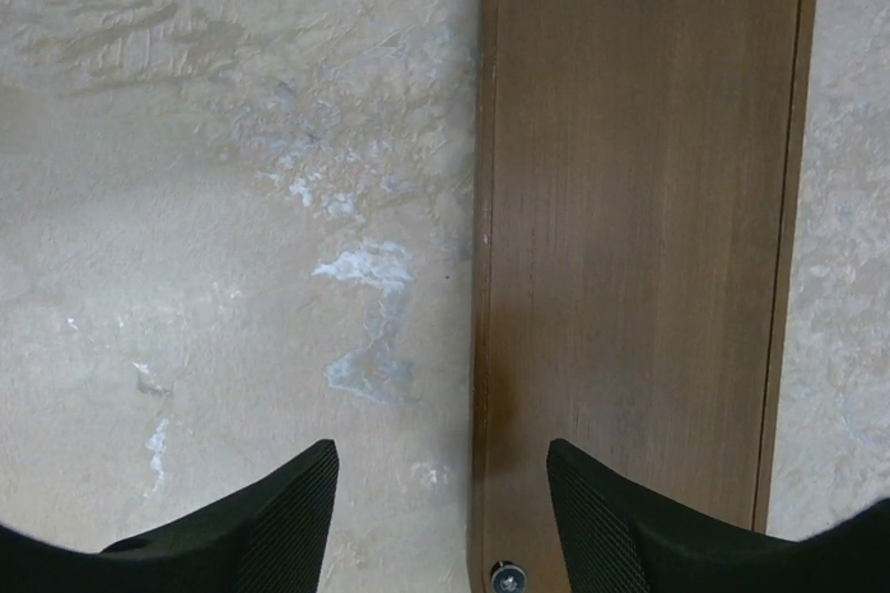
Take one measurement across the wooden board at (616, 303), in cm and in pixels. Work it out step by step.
Actual size ~ 9.9 cm
Opposite edges: (475, 300), (784, 308)
Size in the image = sqrt((784 - 475)**2 + (308 - 300)**2) = 309 px
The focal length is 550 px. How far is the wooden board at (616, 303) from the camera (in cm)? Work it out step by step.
Depth = focal length * actual size / size in the image = 550 * 9.9 / 309 = 17.6 cm
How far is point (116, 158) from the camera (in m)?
0.183
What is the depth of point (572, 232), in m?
0.169
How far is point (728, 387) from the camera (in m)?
0.178
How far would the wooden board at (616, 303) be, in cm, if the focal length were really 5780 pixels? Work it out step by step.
Depth = focal length * actual size / size in the image = 5780 * 9.9 / 309 = 185.2 cm
